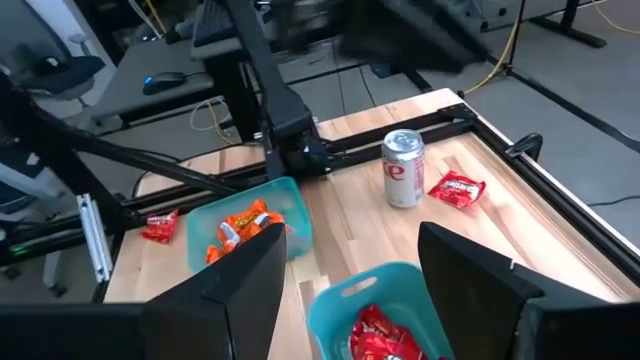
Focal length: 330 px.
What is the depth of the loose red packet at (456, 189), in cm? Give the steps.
Actual span ~ 7.0 cm
Edge pixels: (438, 183), (478, 197)
Apparent span = sqrt((478 - 438)**2 + (197 - 183)**2) = 42 px
Distance from the camera = focal length * actual span / apparent span = 330 * 7.0 / 42 = 55.0 cm
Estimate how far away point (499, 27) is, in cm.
302.6
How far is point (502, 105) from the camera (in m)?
2.141
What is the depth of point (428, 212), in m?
0.534
